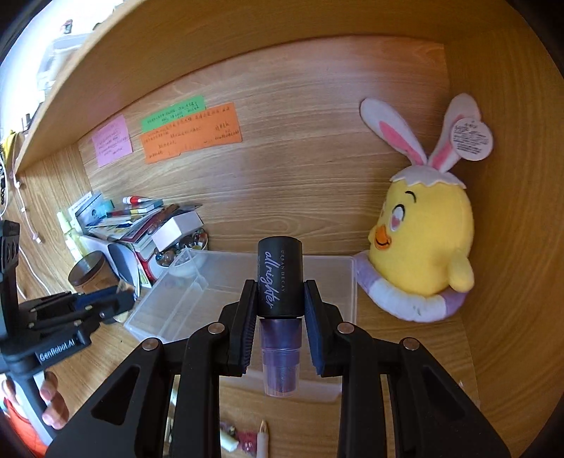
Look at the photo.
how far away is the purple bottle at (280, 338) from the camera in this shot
10.0 cm
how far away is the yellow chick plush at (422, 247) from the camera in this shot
17.8 cm
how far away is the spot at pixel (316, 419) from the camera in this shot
16.1 cm
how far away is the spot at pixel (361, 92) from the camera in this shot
23.1 cm
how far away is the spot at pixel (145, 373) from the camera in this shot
4.8 cm
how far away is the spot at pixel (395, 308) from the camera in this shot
18.5 cm
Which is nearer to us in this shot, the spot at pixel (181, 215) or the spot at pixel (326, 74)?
the spot at pixel (326, 74)
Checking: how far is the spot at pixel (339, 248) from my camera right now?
37.6 cm
